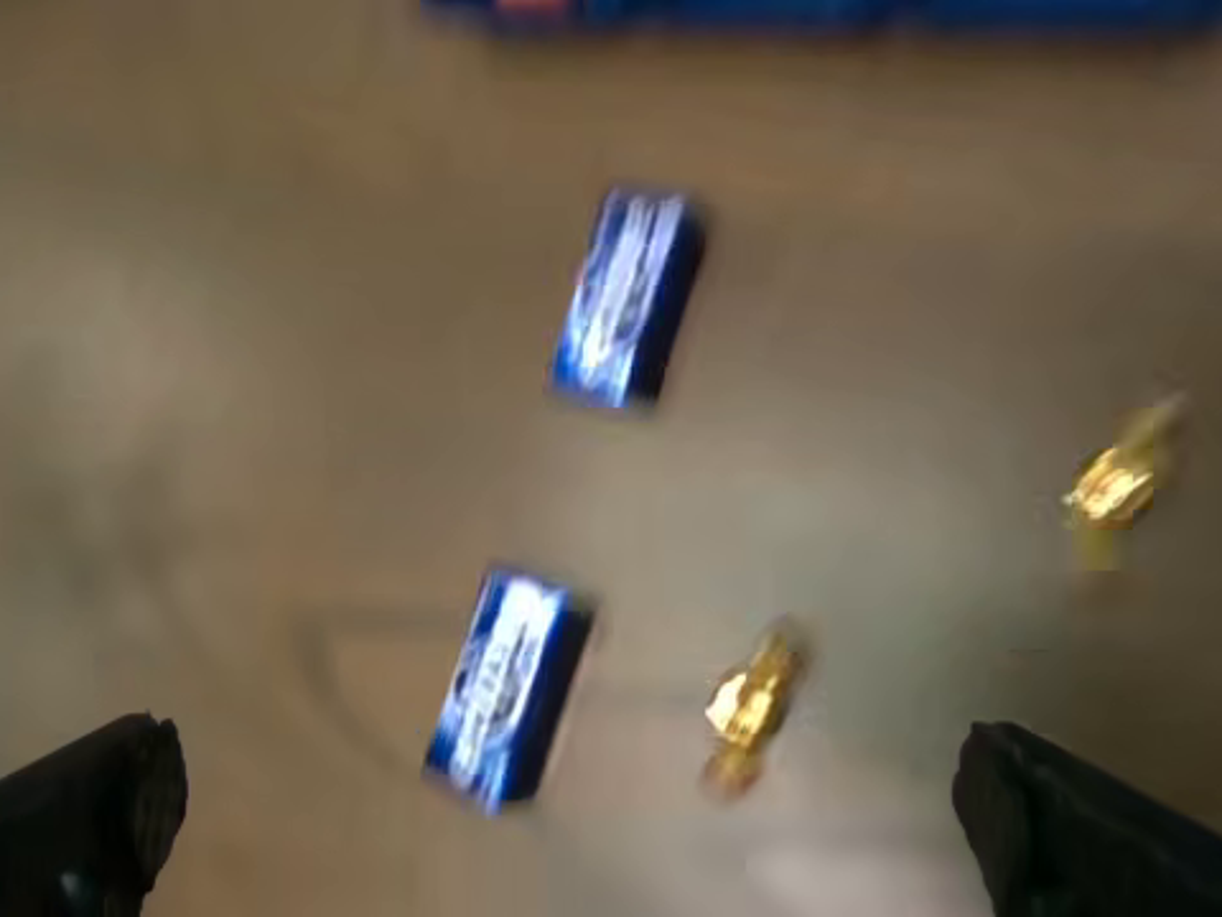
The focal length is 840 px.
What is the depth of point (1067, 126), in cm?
27.6
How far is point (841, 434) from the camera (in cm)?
28.4
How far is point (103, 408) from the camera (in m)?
0.452
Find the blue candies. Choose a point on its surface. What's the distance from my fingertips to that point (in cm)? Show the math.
Where the fingertips would meet: pixel (581, 723), depth ≈ 9.9 cm
Blue candies: pixel (510, 686), depth ≈ 28.4 cm
Forward = object depth − fingertip depth = 28.4 − 9.9 = 18.5 cm
Right of the fingertips ≈ -2.4 cm
Down from the fingertips ≈ 4.4 cm
Straight-line distance = √(forward² + right² + down²) = √(18.5² + (-2.4)² + 4.4²) = 19.2 cm
